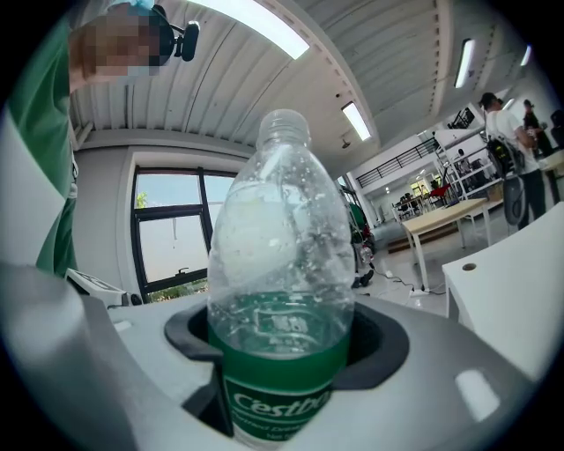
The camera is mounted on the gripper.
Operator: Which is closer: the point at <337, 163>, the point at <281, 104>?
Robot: The point at <281, 104>.
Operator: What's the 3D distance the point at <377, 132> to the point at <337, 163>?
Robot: About 4.9 ft.
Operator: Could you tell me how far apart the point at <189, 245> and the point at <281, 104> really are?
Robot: About 7.2 ft.
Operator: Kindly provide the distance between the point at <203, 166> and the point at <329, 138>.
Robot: About 8.0 ft.
